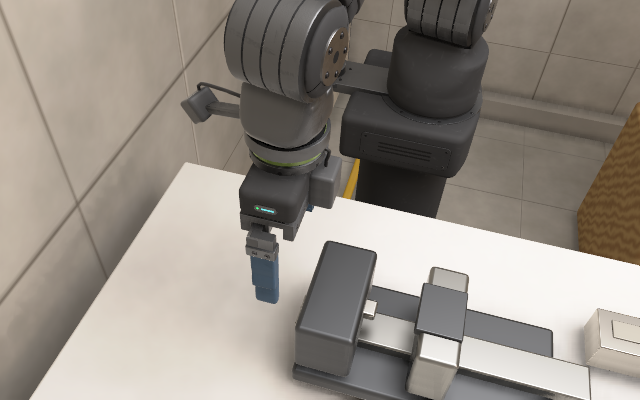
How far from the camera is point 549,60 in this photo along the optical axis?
2.114m

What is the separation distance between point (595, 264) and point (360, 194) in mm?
487

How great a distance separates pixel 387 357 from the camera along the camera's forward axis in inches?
23.15

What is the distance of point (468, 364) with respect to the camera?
570 mm

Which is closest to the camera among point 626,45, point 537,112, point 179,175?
point 179,175

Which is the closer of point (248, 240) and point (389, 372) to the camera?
point (248, 240)

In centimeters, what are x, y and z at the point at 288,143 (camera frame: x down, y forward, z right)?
(-4.2, 42.0, -2.3)

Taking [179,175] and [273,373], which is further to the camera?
[179,175]

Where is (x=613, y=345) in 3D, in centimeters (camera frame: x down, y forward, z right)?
(15.1, 59.0, 30.4)

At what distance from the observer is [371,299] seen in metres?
0.636

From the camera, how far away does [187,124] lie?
3.127 ft

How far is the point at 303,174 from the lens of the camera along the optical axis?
17.98 inches

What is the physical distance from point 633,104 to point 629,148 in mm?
684

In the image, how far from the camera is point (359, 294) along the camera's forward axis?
0.556 m

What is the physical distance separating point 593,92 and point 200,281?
77.13 inches

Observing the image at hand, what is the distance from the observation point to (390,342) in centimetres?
58.3

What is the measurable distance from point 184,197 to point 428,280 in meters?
0.357

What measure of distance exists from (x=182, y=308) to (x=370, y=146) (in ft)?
1.415

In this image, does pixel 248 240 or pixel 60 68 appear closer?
pixel 248 240

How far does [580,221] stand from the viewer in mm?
1876

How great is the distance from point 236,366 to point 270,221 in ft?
0.716

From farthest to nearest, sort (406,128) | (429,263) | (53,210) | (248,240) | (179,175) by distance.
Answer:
(406,128)
(179,175)
(429,263)
(53,210)
(248,240)

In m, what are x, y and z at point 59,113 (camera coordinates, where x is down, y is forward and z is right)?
(-0.094, 0.619, -0.283)
